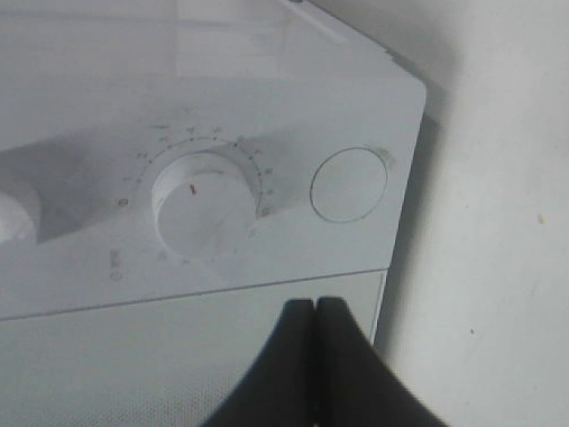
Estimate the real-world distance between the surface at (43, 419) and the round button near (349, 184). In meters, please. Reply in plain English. distance from the surface at (43, 419) to the round button near (349, 184) is roughly 0.166 meters
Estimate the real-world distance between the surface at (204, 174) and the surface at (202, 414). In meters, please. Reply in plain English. distance from the surface at (204, 174) to the surface at (202, 414) is roughly 0.137 meters
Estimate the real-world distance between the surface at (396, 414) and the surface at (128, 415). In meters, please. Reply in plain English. distance from the surface at (396, 414) to the surface at (128, 415) is roughly 0.217 meters
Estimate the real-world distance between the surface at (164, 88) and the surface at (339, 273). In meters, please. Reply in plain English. distance from the surface at (164, 88) to the surface at (339, 273) is roughly 0.115 meters
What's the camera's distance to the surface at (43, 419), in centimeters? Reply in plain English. Looking through the camera, the surface at (43, 419) is about 25.2 centimeters away.
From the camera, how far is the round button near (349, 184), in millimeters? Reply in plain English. From the viewpoint of this photo, the round button near (349, 184) is 232 millimeters away.
